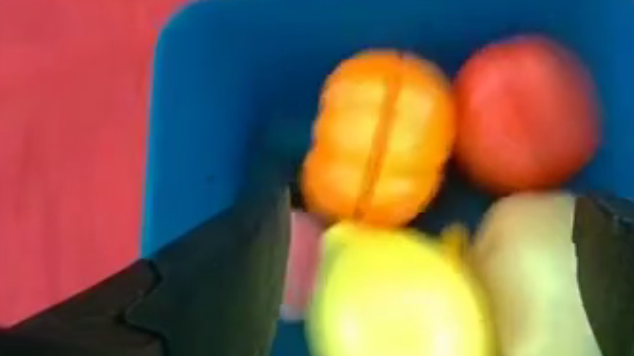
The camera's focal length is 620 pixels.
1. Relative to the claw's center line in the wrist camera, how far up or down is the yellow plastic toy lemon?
0.040 metres down
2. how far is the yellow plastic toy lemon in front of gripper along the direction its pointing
0.022 metres
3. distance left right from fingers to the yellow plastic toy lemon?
0.005 metres left
